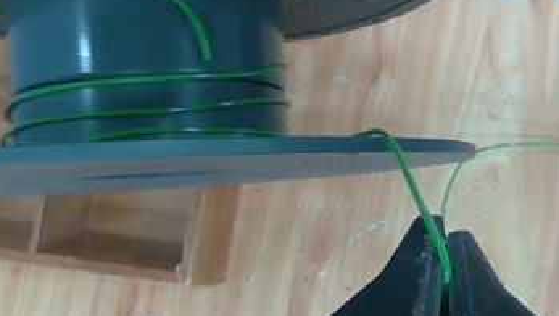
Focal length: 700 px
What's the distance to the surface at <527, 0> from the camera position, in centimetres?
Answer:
Maybe 39.3 cm.
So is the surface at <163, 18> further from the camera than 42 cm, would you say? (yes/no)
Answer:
No
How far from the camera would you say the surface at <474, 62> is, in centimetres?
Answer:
Estimated at 39.7 cm.
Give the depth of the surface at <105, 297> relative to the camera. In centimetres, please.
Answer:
Looks like 44.3 cm.
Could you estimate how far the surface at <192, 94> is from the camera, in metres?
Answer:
It's roughly 0.195 m from the lens.
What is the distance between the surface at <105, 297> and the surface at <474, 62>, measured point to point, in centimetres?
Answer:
About 25.7 cm, straight-line.
